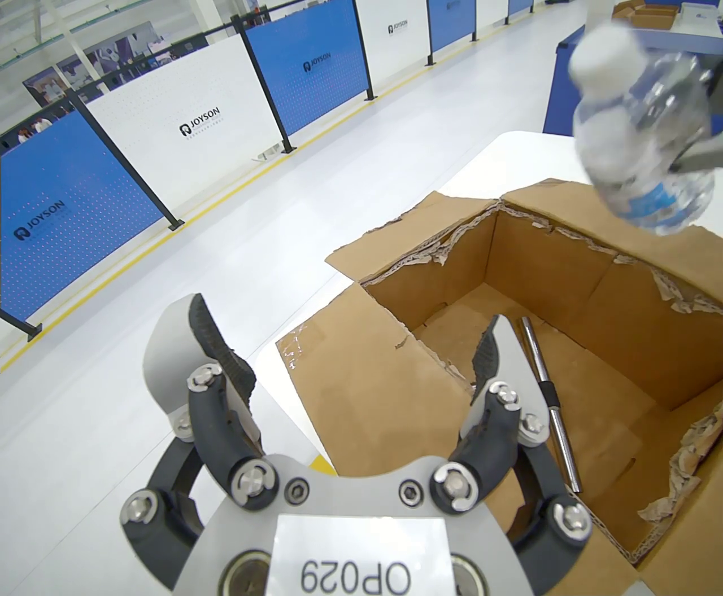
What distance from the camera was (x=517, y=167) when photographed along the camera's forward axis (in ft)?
2.193

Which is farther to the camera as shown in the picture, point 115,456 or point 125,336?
point 125,336

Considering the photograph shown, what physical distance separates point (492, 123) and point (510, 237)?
243.8 cm

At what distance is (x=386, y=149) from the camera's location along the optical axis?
90.01 inches

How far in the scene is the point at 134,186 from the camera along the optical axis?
2.054m

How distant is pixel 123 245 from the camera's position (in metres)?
2.277

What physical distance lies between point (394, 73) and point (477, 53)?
50.87 inches

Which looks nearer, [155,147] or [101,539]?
[101,539]

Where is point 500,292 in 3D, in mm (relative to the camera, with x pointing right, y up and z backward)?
(250, 15, -437)

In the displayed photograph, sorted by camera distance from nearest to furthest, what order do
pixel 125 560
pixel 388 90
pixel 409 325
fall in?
pixel 409 325 → pixel 125 560 → pixel 388 90

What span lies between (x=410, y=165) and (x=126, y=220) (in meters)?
2.307

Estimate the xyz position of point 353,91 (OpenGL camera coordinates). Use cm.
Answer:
(7.1, 242.5, -304.0)

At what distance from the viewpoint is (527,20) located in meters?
4.111

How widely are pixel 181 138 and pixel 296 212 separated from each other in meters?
1.190

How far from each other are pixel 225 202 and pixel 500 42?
447.3cm

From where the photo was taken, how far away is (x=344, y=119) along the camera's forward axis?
9.790 feet

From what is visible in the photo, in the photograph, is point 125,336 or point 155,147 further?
point 155,147

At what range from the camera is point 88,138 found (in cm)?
173.8

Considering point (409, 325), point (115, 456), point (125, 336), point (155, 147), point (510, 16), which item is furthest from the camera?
point (510, 16)

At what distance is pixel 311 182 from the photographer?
2.248 metres

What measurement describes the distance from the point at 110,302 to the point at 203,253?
0.769 metres

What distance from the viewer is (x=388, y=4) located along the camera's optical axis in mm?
2758

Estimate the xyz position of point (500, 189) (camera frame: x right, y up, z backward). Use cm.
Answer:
(36.2, 26.4, -62.8)
